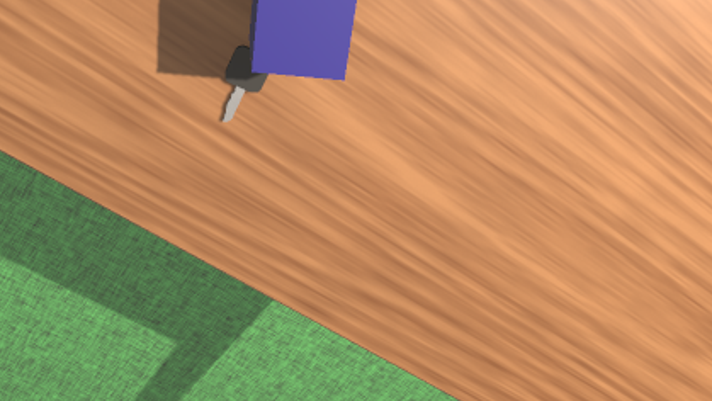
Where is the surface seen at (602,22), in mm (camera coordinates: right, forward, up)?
(131, 402, 95)

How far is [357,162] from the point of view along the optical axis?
1.371ft

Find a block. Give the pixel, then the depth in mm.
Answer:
(301, 12), 314 mm

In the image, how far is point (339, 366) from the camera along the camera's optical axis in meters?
1.639

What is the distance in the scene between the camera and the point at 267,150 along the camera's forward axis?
40.6 cm

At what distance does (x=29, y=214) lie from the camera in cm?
135.4

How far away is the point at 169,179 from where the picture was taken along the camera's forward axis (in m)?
0.405

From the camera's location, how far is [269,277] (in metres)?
0.445

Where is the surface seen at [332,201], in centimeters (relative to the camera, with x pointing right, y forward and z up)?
(-1.4, 42.7, -0.1)

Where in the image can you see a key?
[242, 79]

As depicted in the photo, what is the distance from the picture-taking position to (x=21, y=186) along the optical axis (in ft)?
4.345

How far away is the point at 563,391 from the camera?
526 millimetres
